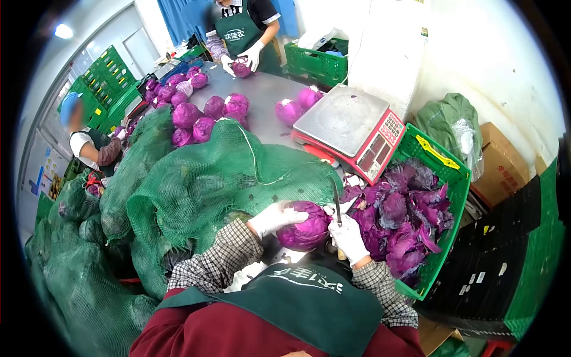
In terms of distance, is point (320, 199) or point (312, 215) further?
point (320, 199)

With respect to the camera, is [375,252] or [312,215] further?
[375,252]

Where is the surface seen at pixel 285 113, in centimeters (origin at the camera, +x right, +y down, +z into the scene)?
(-2.4, -24.0, 63.4)

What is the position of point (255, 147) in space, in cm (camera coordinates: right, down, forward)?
(-10.9, -9.8, 53.7)

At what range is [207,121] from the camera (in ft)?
2.268

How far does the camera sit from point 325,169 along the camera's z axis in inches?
19.57

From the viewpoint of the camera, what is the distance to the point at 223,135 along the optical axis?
0.467m

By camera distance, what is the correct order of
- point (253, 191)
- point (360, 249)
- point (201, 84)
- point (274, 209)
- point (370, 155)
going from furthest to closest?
point (201, 84)
point (253, 191)
point (370, 155)
point (274, 209)
point (360, 249)

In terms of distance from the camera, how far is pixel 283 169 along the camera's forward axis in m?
0.549

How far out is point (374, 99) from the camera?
56.3cm

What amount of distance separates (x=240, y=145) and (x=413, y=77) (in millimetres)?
1079

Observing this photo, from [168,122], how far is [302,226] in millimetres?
872

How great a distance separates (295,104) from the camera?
2.079 ft

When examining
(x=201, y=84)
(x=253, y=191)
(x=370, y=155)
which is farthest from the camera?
(x=201, y=84)

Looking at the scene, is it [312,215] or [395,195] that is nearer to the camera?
[312,215]

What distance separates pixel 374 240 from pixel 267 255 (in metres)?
0.352

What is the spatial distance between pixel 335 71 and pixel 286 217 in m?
1.219

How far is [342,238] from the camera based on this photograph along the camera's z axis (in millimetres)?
374

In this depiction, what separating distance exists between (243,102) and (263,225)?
1.861 feet

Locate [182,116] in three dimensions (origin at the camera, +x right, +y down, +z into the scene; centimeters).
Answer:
(-45.0, -25.9, 61.9)

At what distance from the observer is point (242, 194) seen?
58.8 centimetres

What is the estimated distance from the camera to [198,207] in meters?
0.443

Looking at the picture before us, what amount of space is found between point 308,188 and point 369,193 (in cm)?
19.2
